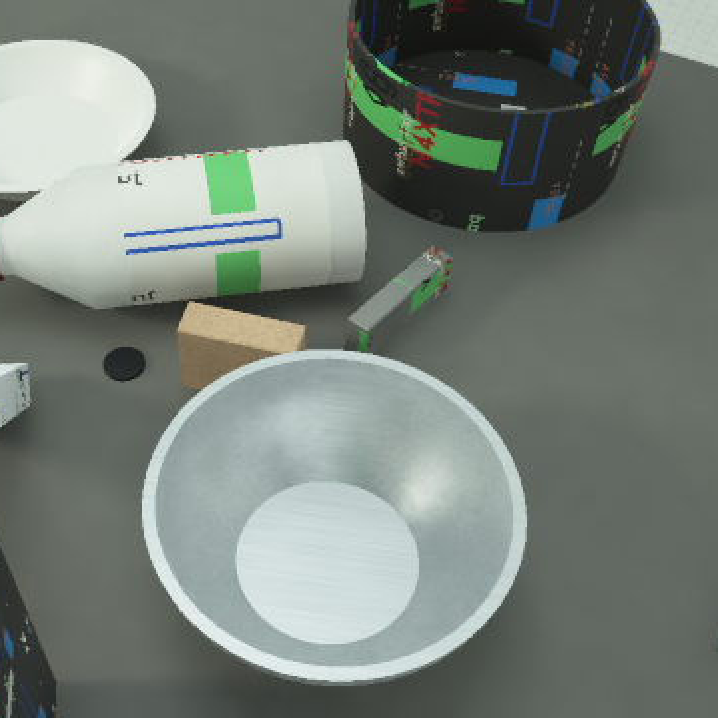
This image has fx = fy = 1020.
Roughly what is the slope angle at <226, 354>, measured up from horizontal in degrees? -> 90
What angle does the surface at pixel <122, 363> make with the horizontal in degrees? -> 0
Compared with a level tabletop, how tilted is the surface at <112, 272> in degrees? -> 76
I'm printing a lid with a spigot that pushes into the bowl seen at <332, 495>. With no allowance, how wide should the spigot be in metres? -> 0.122
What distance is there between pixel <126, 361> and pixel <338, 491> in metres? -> 0.114
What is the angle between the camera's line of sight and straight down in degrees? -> 40
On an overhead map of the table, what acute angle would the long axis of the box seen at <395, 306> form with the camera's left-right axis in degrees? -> 51
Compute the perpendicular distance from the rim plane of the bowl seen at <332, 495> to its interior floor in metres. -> 0.044
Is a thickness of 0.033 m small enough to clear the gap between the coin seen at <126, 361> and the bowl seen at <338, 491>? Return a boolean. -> True
